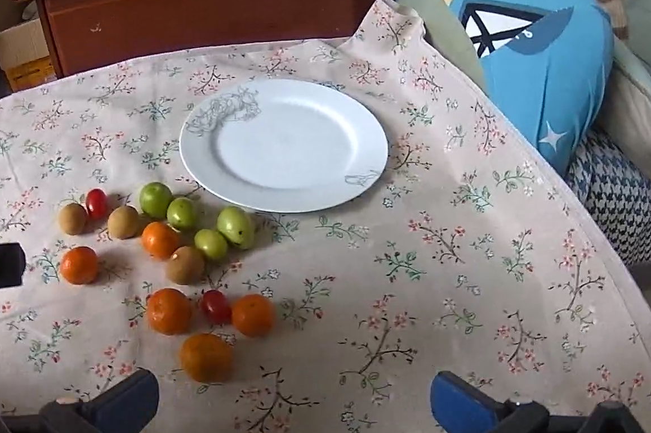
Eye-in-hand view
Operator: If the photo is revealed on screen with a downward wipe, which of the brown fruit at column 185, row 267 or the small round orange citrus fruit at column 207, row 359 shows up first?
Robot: The brown fruit.
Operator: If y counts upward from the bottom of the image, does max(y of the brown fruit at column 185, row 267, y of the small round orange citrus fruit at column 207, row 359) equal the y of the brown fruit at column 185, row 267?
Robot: Yes.
